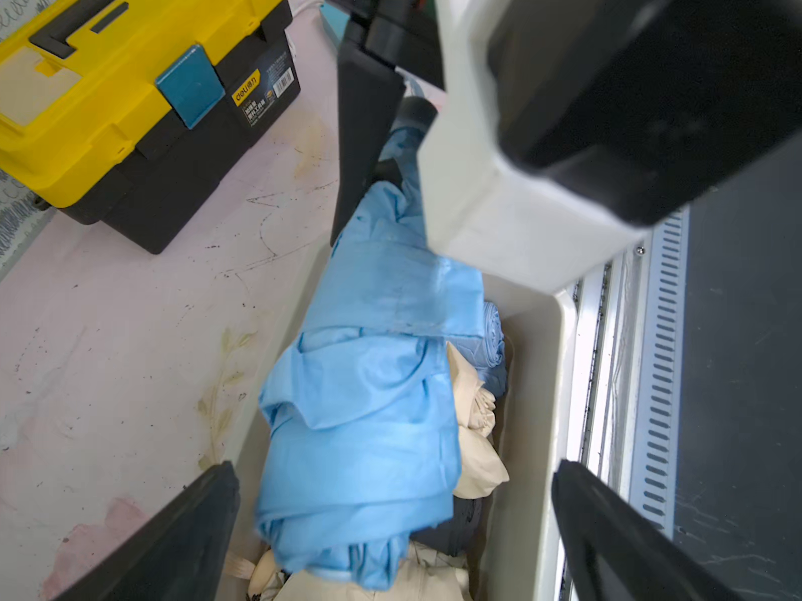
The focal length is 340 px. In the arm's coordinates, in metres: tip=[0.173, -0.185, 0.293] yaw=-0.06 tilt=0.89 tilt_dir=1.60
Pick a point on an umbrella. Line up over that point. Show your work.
Umbrella: pixel (369, 416)
Going straight down, the gripper lands at: (395, 483)
Error right in the picture ~ -0.005 m
Error up in the picture ~ 0.016 m
Picture right, in the arm's axes = (cos(yaw), sin(yaw)) = (cos(-0.06), sin(-0.06)) = (0.998, -0.060)
Picture up, in the arm's axes = (-sin(yaw), cos(yaw)) = (0.060, 0.998)
Move = error right * picture right + error up * picture up = -0.005 * (0.998, -0.060) + 0.016 * (0.060, 0.998) = (-0.004, 0.016) m
Goal = tip + move = (0.173, -0.185) + (-0.004, 0.016) = (0.169, -0.169) m
Length of the move = sqrt((-0.004)**2 + 0.016**2) = 0.016 m
Lined up before moving (within 0.02 m)? 0.016 < 0.02, so yes
